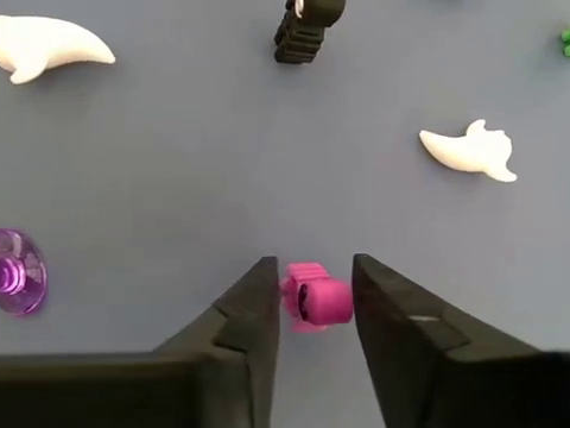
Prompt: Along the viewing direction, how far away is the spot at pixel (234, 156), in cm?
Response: 12.4 cm

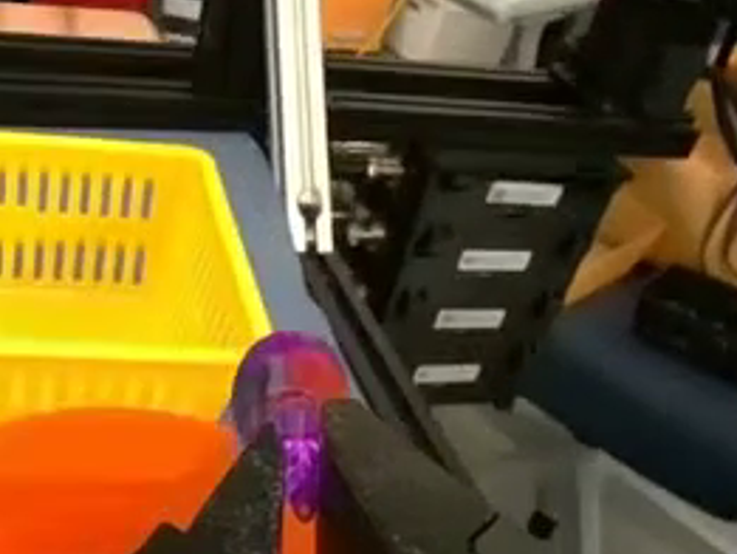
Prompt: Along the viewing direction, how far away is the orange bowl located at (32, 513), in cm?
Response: 20.3 cm

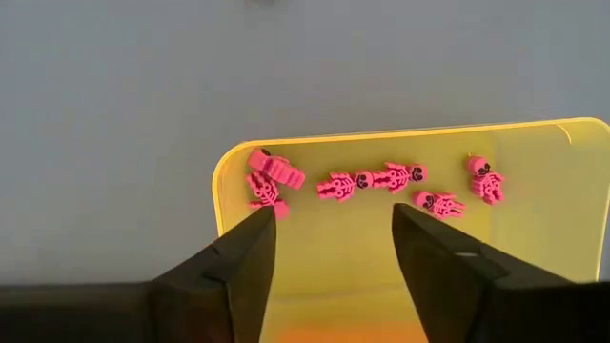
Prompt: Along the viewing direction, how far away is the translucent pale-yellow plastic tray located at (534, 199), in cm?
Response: 18.5 cm

